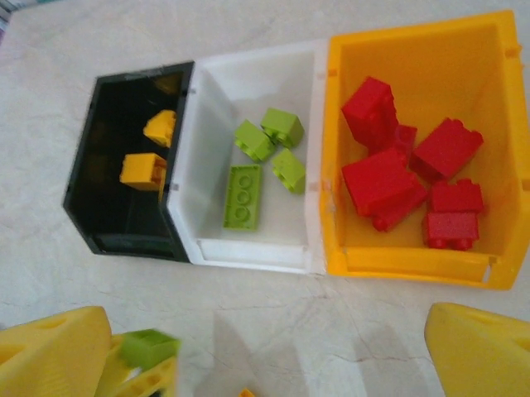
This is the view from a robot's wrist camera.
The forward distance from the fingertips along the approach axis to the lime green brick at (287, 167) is 20 cm.
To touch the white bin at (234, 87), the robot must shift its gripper 3 cm left, 3 cm up and 26 cm forward.
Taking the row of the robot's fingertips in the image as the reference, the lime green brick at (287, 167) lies above it.
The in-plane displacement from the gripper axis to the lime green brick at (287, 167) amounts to 2 cm right and 3 cm down.
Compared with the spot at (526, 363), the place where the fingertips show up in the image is higher.
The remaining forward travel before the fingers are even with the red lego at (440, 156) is 16 cm.
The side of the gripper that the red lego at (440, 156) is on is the right.
